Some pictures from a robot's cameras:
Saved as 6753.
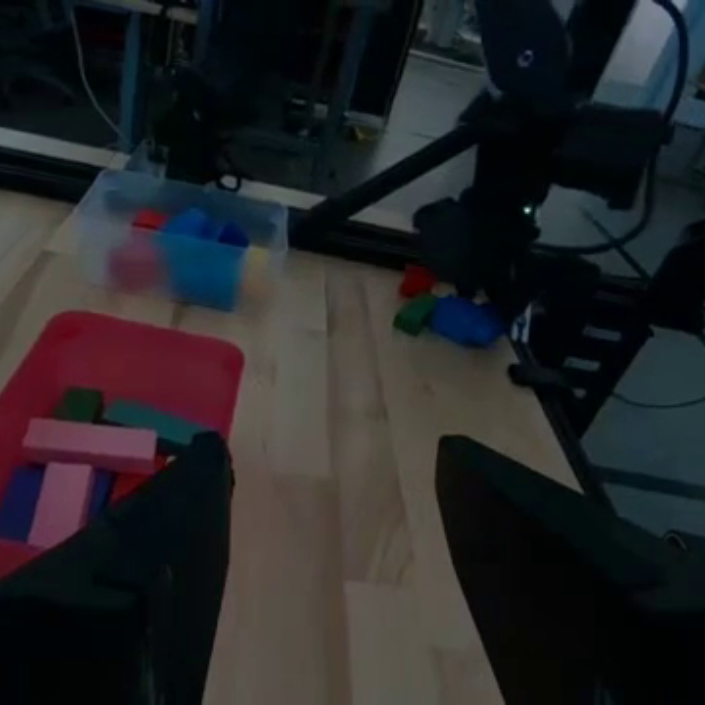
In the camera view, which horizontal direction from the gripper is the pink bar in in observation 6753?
Left

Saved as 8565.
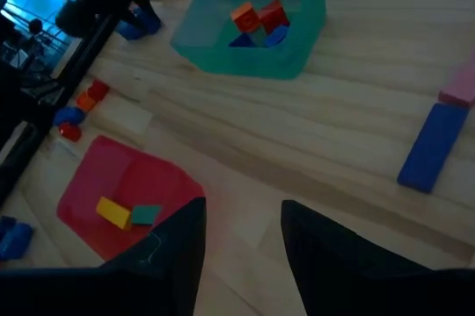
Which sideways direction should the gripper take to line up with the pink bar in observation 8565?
Right

